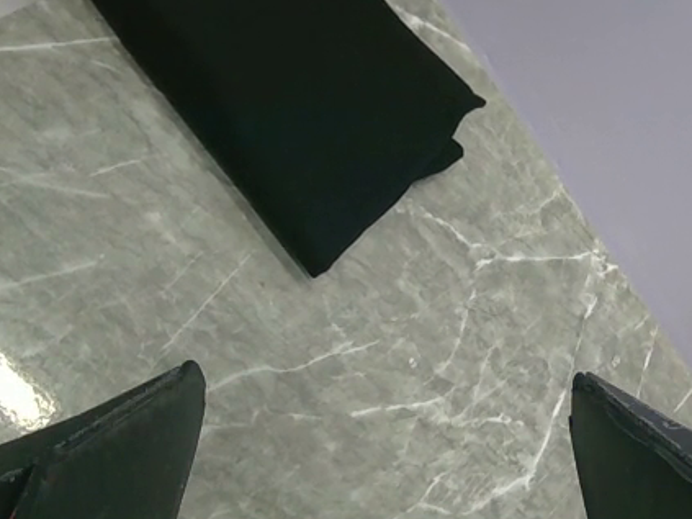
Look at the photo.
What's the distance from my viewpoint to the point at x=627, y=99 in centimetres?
54.3 centimetres
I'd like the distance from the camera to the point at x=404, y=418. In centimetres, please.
45.1 centimetres
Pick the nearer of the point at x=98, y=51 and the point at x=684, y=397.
the point at x=98, y=51
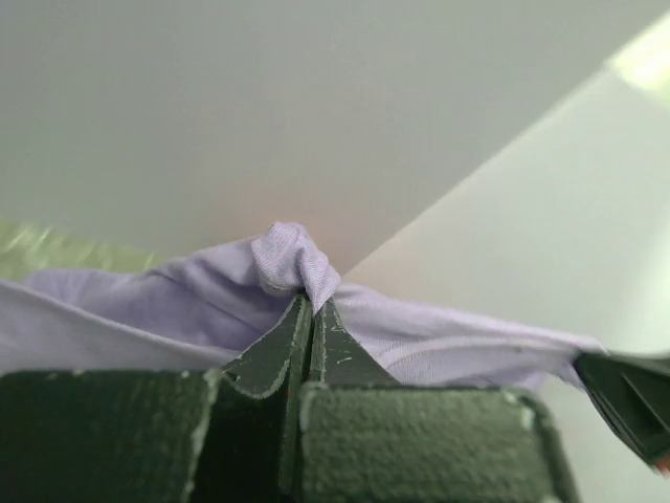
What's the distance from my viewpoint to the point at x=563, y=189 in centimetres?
82.9 centimetres
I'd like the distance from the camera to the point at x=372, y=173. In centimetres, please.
85.0 centimetres
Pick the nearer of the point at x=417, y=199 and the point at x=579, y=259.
the point at x=579, y=259
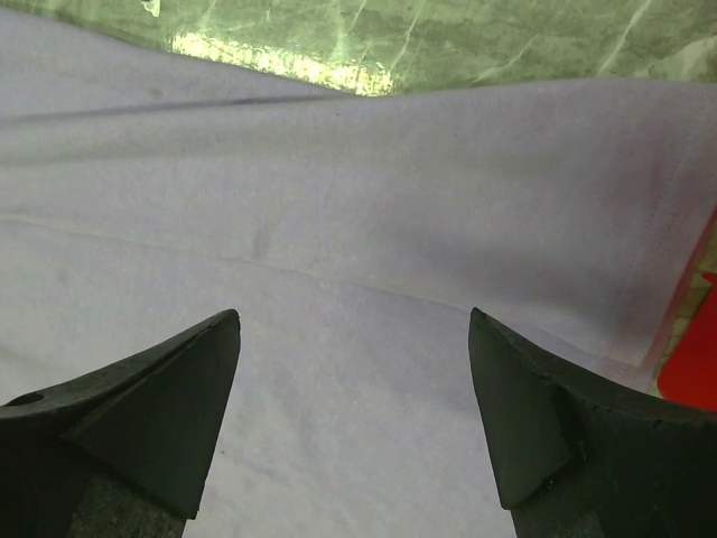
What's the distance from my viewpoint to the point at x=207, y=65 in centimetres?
20.7 centimetres
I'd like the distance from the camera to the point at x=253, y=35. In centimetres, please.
19.9 centimetres
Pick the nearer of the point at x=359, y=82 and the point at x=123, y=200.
the point at x=359, y=82
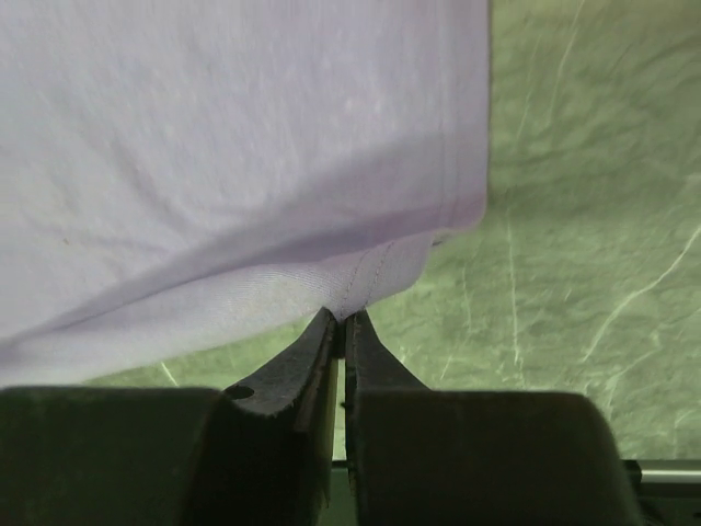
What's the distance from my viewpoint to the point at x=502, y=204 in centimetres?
19.1 centimetres
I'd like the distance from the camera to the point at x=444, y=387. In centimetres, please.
24.4 centimetres
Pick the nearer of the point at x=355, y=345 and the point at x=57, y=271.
the point at x=355, y=345
